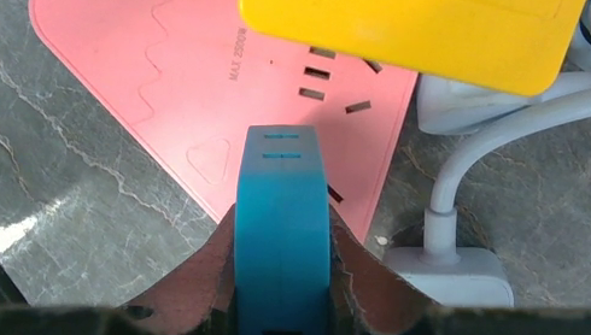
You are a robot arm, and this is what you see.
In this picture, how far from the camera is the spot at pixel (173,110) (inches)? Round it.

Approximately 6 inches.

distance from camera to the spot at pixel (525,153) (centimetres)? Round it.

Somewhere near 18 centimetres.

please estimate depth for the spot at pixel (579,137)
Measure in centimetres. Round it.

Roughly 17 centimetres.

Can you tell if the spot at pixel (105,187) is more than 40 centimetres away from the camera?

no

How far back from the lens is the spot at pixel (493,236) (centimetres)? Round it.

About 19 centimetres from the camera.

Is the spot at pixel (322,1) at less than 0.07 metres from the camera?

no

